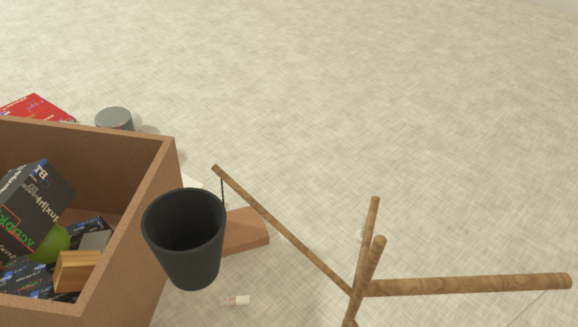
**Question:** Less than 30 cm from the camera: is that where the tile seen at (95, 240) is? (yes/no)
**Answer:** no

**Question:** Less than 90 cm from the camera: is that where the block seen at (73, 270) is? (yes/no)
**Answer:** yes

**Question:** Less than 50 cm from the camera: is that where the box seen at (244, 231) is? (yes/no)
**Answer:** no

**Question:** Less than 40 cm from the camera: is that where the battery seen at (235, 300) is? (yes/no)
**Answer:** no

